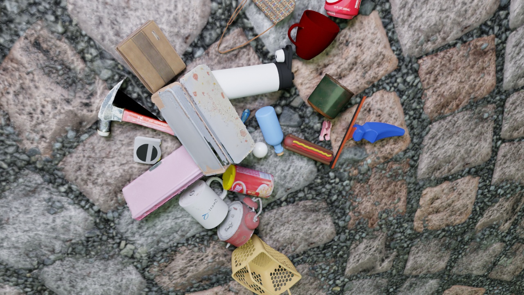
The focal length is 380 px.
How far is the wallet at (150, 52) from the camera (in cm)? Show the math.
Edges: (132, 32), (170, 80)
Physical size ≈ 12.6 cm
Size in pixels = √((170 - 132)² + (80 - 32)²) = 61 px
Distance from the camera = focal length · physical size / size in pixels = 380 · 12.6 / 61 = 78.5 cm
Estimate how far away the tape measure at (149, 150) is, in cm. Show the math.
Edges: (147, 137), (147, 164)
Physical size ≈ 6.3 cm
Size in pixels = 164 - 137 = 27 px
Distance from the camera = focal length · physical size / size in pixels = 380 · 6.3 / 27 = 88.7 cm
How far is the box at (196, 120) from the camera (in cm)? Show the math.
Edges: (184, 74), (239, 163)
Physical size ≈ 22.1 cm
Size in pixels = √((239 - 184)² + (163 - 74)²) = 105 px
Distance from the camera = focal length · physical size / size in pixels = 380 · 22.1 / 105 = 80.0 cm
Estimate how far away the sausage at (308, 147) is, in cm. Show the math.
Edges: (283, 139), (332, 159)
Physical size ≈ 13.8 cm
Size in pixels = √((332 - 283)² + (159 - 139)²) = 53 px
Distance from the camera = focal length · physical size / size in pixels = 380 · 13.8 / 53 = 98.9 cm
